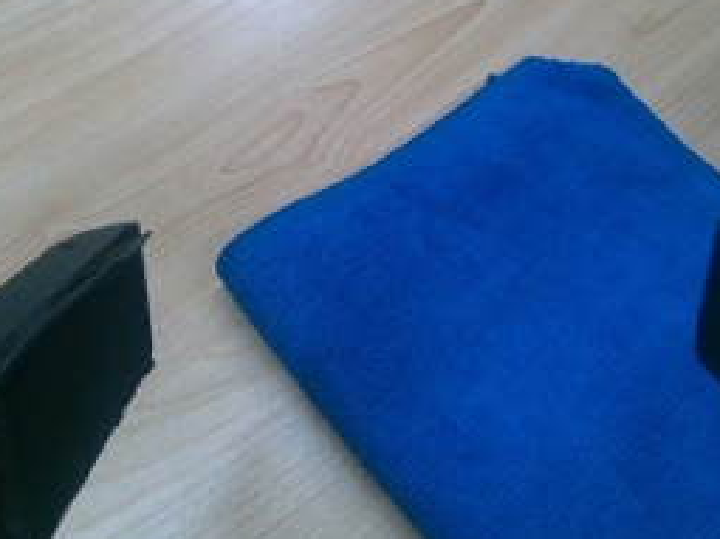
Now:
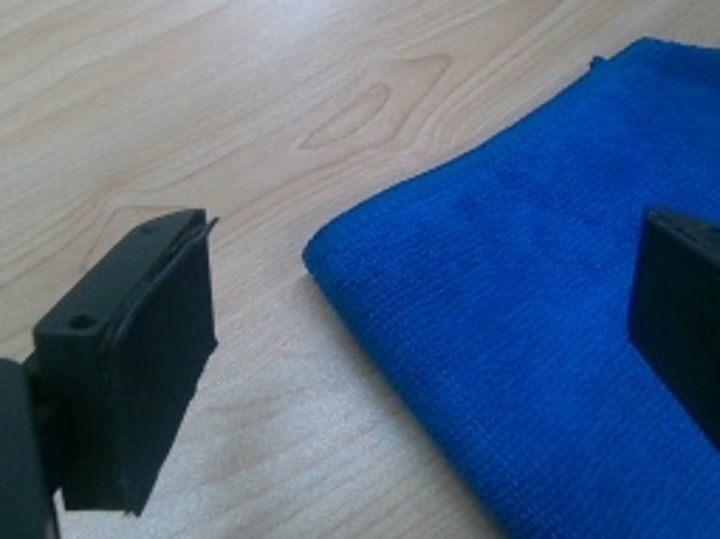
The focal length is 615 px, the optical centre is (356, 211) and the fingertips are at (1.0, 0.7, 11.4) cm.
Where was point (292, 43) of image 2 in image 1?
[215, 78]
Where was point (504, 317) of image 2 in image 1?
[390, 312]
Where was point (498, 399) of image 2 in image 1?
[381, 383]
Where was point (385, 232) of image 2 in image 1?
[283, 244]
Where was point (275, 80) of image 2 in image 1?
[199, 112]
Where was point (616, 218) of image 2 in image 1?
[499, 220]
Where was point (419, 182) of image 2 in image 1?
[319, 198]
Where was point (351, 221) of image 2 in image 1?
[254, 235]
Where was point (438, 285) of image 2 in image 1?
[329, 288]
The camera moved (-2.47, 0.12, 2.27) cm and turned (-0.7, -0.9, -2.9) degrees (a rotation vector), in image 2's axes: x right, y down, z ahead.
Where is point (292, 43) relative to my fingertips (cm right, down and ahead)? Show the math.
Match in image 1: (215, 78)
Lens distortion: small
Without the rotation = (215, 78) rotated by (0.7, 0.9, 2.9) degrees = (232, 64)
Disparity in x = 232 − 292 = -60 px
Pixels from centre = 232 − 356 = -124 px
Depth = (focal length × move right − pixels from centre × move ahead) ÷ disparity = (615 × (-2.47) − (-124) × 2.27) ÷ (-60) = (-1519.05 − (-281.48)) ÷ (-60) = -1237.57 ÷ (-60) = 20.6 cm
Right of the camera = (x − centre x) × depth ÷ focal length = (292 − 356) × 20.6 ÷ 615 = -2.1 cm
Down from the camera = (y − centre y) × depth ÷ focal length = (43 − 211) × 20.6 ÷ 615 = -5.6 cm
Offset = (right, down, depth) − fingertips = (-2.1, -5.6, 20.6) − (1.0, 0.7, 11.4) = (-3.1, -6.3, 9.2) cm
Between the fingers? no
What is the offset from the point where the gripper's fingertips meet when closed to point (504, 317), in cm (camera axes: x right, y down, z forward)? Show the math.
Match in image 1: (390, 312)
Lens distortion: small
Without the rotation = (390, 312) rotated by (0.7, 0.9, 2.9) degrees = (395, 306)
Disparity in x = 395 − 504 = -109 px
Pixels from centre = 395 − 356 = 39 px
Depth = (focal length × move right − pixels from centre × move ahead) ÷ disparity = (615 × (-2.47) − 39 × 2.27) ÷ (-109) = (-1519.05 − 88.53) ÷ (-109) = -1607.58 ÷ (-109) = 14.7 cm
Right of the camera = (x − centre x) × depth ÷ focal length = (504 − 356) × 14.7 ÷ 615 = 3.5 cm
Down from the camera = (y − centre y) × depth ÷ focal length = (317 − 211) × 14.7 ÷ 615 = 2.5 cm
Offset = (right, down, depth) − fingertips = (3.5, 2.5, 14.7) − (1.0, 0.7, 11.4) = (2.5, 1.8, 3.3) cm
Between the fingers? no
